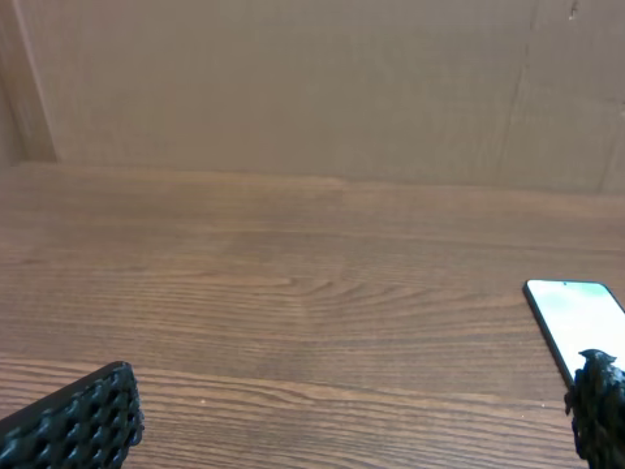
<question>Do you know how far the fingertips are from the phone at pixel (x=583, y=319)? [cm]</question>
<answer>The gap is 33.4 cm.</answer>
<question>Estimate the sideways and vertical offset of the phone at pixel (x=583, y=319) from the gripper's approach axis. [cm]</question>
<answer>The gripper should go 20.4 cm right and 14.9 cm down.</answer>
